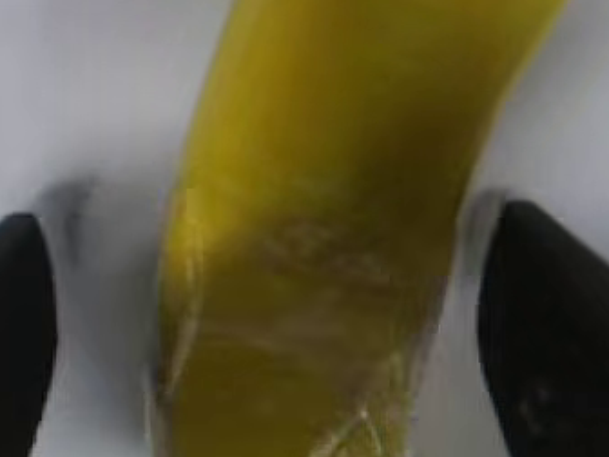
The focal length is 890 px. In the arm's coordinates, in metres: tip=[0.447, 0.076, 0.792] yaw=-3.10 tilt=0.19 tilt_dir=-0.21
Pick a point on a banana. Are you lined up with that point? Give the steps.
Banana: pixel (419, 131)
Where the gripper would land: (271, 276)
Error right in the image ≈ 0.019 m
Error up in the image ≈ 0.020 m
Image right, in the arm's axes = (cos(yaw), sin(yaw)) = (cos(-3.10), sin(-3.10)) = (-0.999, -0.042)
Image up, in the arm's axes = (-sin(yaw), cos(yaw)) = (0.042, -0.999)
Move = error right × image right + error up × image up = 0.019 × (-0.999, -0.042) + 0.020 × (0.042, -0.999) = (-0.018, -0.021) m
Goal = tip + move = (0.447, 0.076) + (-0.018, -0.021) = (0.429, 0.055) m
Distance to move = √((-0.018)² + (-0.021)²) = 0.028 m
Lined up (within 0.02 m)? 0.028 ≥ 0.02, so no
